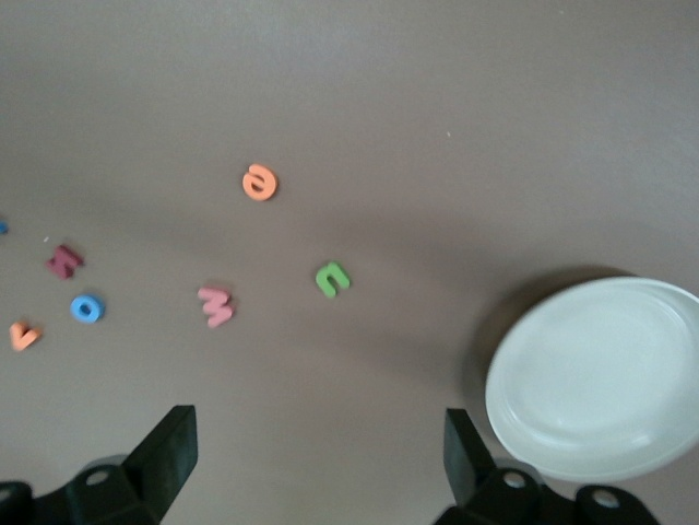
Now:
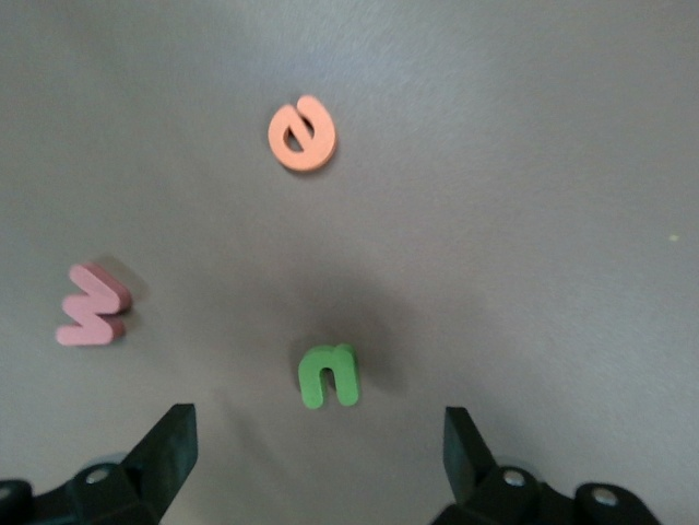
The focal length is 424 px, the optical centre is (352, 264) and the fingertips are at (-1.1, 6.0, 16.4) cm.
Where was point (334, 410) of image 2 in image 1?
[343, 292]
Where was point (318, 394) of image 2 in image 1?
[331, 289]
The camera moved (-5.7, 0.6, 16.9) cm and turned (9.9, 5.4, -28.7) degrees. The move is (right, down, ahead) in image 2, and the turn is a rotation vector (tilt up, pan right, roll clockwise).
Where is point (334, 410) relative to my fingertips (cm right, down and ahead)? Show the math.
In image 1: (343, 292)
Lens distortion: small
With the camera's turn undone = (343, 292) rotated by (-9.9, -5.4, 28.7) degrees = (272, 346)
Parallax in y = 346 - 410 = -64 px
Pixels from centre = 346 - 264 = 82 px
Depth = (focal length × move down - pixels from centre × move ahead) / parallax = (424 × 0.6 - 82 × 16.9) / (-64) = (254.4 - 1385.8) / (-64) = -1131.4 / (-64) = 17.7 cm
Right of the camera = (x - centre x) × depth / focal length = (334 - 352) × 17.7 / 424 = -0.8 cm
Down from the camera = (y - centre y) × depth / focal length = (410 - 264) × 17.7 / 424 = 6.1 cm
From the fingertips = (right, down, depth) - fingertips = (-0.8, 6.1, 17.7) - (-1.1, 6.0, 16.4) = (0.3, 0.1, 1.3) cm
Would closing now pinch that exact spot? maybe
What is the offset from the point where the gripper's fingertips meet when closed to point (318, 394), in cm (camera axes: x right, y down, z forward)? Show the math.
In image 1: (331, 289)
Lens distortion: small
With the camera's turn undone = (331, 289) rotated by (-9.9, -5.4, 28.7) degrees = (263, 338)
Parallax in y = 338 - 394 = -56 px
Pixels from centre = 338 - 264 = 74 px
Depth = (focal length × move down - pixels from centre × move ahead) / parallax = (424 × 0.6 - 74 × 16.9) / (-56) = (254.4 - 1250.6) / (-56) = -996.2 / (-56) = 17.8 cm
Right of the camera = (x - centre x) × depth / focal length = (318 - 352) × 17.8 / 424 = -1.4 cm
Down from the camera = (y - centre y) × depth / focal length = (394 - 264) × 17.8 / 424 = 5.5 cm
From the fingertips = (right, down, depth) - fingertips = (-1.4, 5.5, 17.8) - (-1.1, 6.0, 16.4) = (-0.3, -0.5, 1.4) cm
Would closing now pinch that exact spot? maybe
